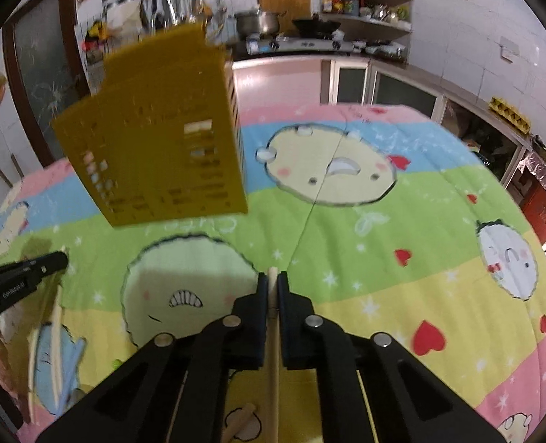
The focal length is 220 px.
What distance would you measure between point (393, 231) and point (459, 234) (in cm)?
7.2

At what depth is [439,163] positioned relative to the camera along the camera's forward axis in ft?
0.692

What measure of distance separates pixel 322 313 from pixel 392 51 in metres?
1.824

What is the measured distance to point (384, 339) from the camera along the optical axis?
6.2 centimetres

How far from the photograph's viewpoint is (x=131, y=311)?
129 millimetres

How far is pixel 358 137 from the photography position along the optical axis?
25.1 cm

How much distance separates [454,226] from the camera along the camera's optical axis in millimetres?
152

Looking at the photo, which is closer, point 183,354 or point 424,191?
point 183,354

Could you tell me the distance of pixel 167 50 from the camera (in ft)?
0.446

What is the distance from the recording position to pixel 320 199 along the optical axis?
0.189 m

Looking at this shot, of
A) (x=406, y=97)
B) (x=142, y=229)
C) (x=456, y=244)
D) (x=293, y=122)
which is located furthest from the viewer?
(x=406, y=97)

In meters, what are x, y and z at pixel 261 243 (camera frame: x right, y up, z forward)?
(-0.009, -0.017, 0.166)

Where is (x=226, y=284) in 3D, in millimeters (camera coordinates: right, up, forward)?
(-31, -43, 145)

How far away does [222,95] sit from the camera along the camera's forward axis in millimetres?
118

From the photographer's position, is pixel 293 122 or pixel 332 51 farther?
pixel 332 51

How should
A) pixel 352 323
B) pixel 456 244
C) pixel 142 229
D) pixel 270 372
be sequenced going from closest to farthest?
pixel 270 372
pixel 352 323
pixel 456 244
pixel 142 229

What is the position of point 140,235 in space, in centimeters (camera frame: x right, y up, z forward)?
(-12.0, -1.3, 17.6)

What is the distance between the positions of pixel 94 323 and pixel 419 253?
10.21 inches

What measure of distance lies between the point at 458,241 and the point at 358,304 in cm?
11.3

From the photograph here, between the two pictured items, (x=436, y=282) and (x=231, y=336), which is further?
(x=436, y=282)

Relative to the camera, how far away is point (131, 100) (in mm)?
106

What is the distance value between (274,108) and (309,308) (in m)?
0.313

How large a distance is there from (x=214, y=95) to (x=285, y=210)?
10.7 cm
